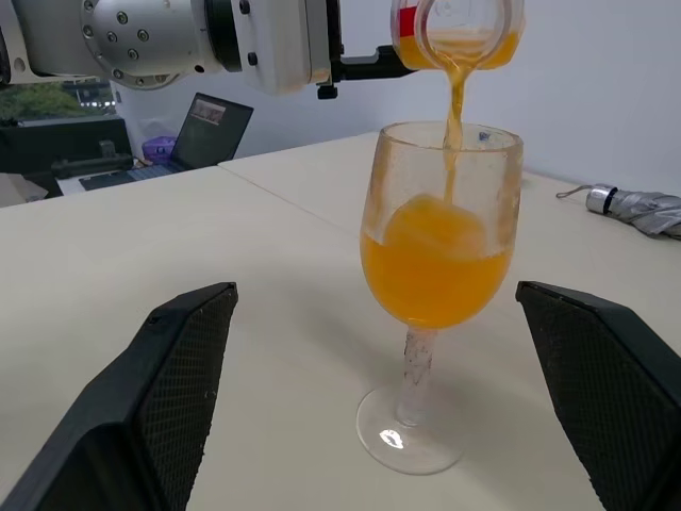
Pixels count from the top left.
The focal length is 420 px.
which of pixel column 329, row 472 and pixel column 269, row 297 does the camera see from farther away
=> Pixel column 269, row 297.
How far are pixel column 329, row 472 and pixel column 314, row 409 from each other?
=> 0.044 meters.
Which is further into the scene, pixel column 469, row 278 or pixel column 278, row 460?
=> Pixel column 278, row 460.
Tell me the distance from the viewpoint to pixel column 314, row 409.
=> 0.265 meters.
